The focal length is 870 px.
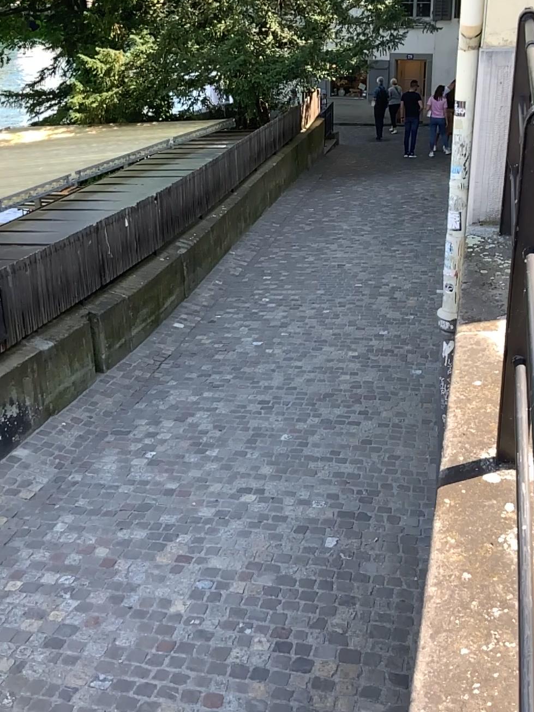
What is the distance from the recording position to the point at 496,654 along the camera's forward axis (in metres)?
1.77

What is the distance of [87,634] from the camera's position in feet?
14.2

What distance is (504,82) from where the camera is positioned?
3.70 metres

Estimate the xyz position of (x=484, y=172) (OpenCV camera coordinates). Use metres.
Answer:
(0.97, -0.82, 3.84)

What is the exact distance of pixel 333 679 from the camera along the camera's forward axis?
3.98 metres

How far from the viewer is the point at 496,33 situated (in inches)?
144

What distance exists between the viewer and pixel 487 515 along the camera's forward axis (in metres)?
2.18

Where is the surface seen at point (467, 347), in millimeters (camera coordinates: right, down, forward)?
(669, -27, 2899)

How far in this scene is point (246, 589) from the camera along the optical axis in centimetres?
462

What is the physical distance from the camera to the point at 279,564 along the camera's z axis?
485 cm

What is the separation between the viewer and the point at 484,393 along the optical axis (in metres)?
2.67
